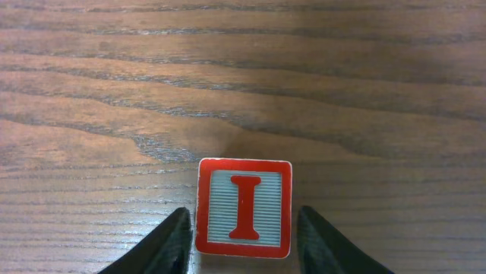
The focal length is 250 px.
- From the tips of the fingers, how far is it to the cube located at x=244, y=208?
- Estimated at 2.2 centimeters.
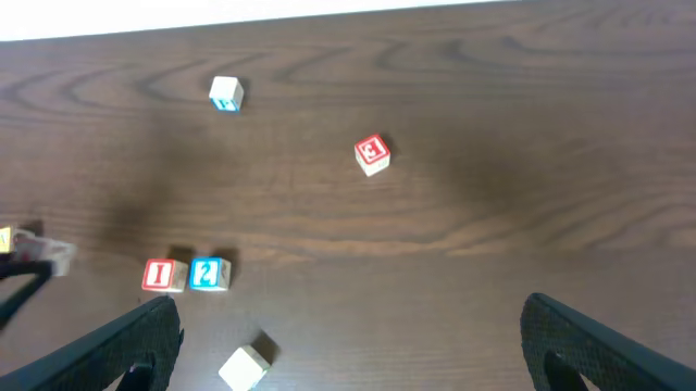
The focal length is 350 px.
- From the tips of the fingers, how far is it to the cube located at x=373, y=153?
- Estimated at 30.4 centimeters.
